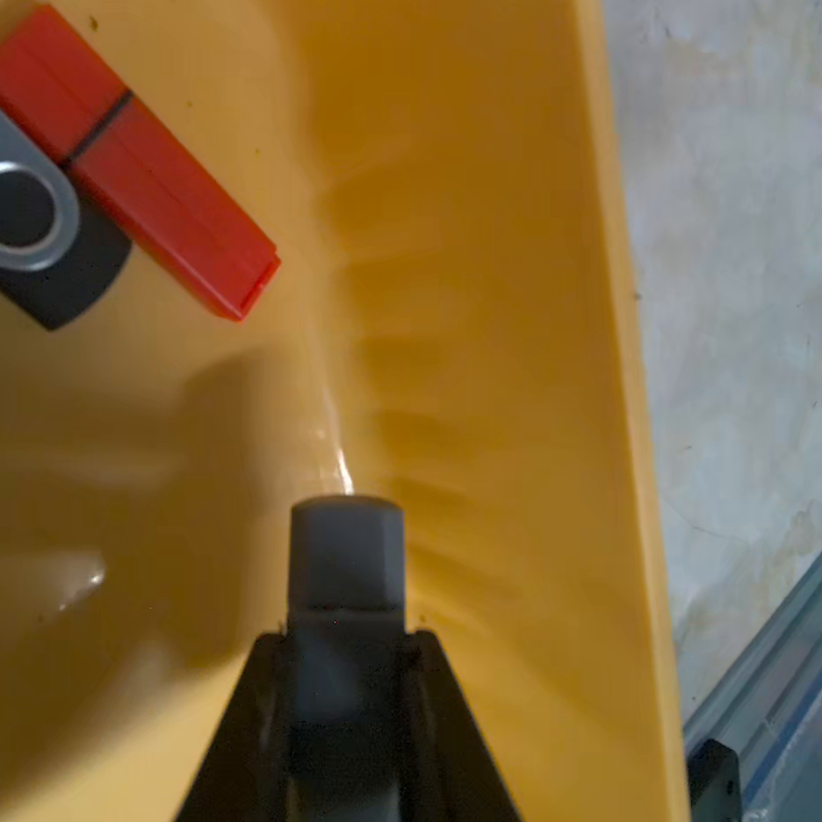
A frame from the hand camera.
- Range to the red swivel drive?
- I'd estimate 8.9 cm.
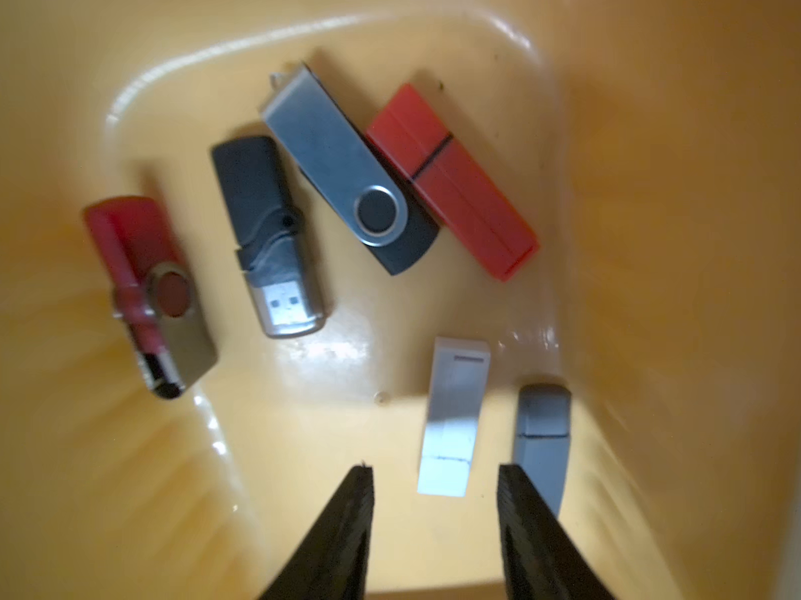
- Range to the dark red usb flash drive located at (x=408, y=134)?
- I'd estimate 8.8 cm.
